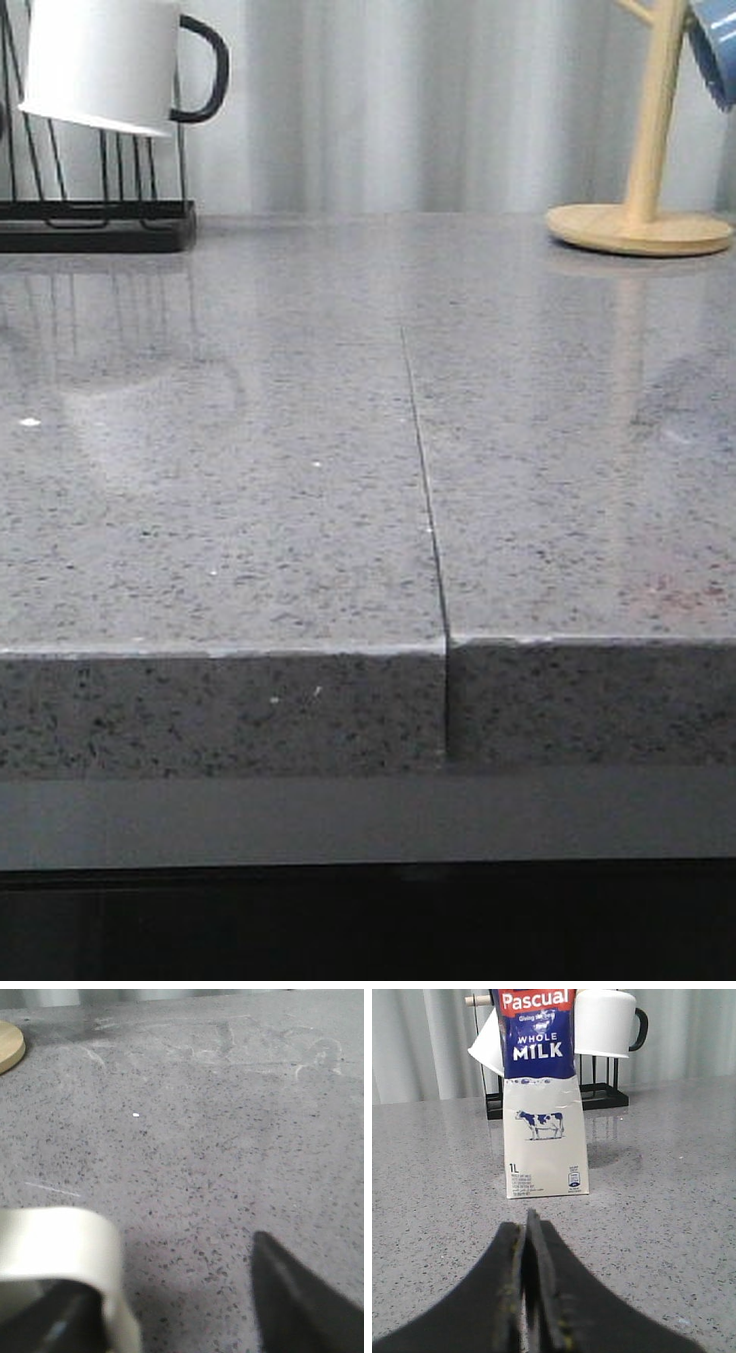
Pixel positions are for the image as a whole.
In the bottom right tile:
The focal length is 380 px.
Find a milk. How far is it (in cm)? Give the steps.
Location: (543, 1098)
Opposite edges: (503, 1094), (579, 1089)
Apparent span = sqrt((579 - 503)^2 + (1094 - 1089)^2) = 76 px
Real span ≈ 6.0 cm
Depth = focal length * real span / apparent span = 380 * 6.0 / 76 = 30.0 cm
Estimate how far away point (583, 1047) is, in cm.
54.8
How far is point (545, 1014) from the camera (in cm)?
27.7
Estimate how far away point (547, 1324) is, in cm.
6.8
